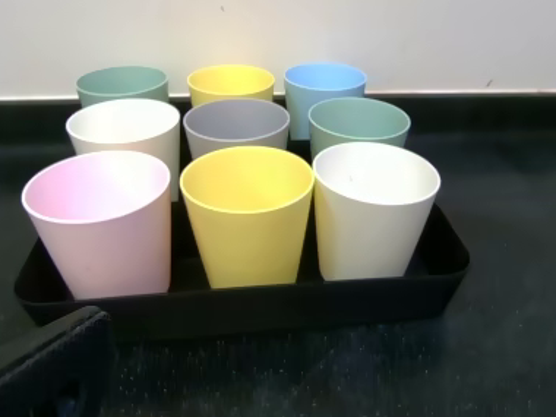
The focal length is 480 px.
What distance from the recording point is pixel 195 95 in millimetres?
389

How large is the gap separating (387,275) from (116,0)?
0.338 metres

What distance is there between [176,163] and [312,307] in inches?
6.00

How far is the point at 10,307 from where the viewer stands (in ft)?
1.018

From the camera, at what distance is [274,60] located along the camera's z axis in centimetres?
46.2

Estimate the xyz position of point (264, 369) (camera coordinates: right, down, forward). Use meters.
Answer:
(-0.007, 0.090, 0.267)

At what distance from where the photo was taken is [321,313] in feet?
0.921

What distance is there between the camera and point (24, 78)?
0.464m

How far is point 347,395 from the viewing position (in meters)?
0.252

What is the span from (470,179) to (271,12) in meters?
0.244

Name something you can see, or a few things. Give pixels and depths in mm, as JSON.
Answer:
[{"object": "black tray", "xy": [245, 312], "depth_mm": 274}]

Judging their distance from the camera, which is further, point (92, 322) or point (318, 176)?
point (318, 176)

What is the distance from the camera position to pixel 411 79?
0.485 m

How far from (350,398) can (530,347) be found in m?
0.117

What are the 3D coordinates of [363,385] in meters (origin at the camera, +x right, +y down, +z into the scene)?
(0.047, 0.096, 0.257)

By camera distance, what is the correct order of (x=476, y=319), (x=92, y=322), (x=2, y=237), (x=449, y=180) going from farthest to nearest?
(x=449, y=180)
(x=2, y=237)
(x=476, y=319)
(x=92, y=322)

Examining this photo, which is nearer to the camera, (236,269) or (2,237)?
(236,269)

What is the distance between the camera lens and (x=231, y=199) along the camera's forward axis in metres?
0.305
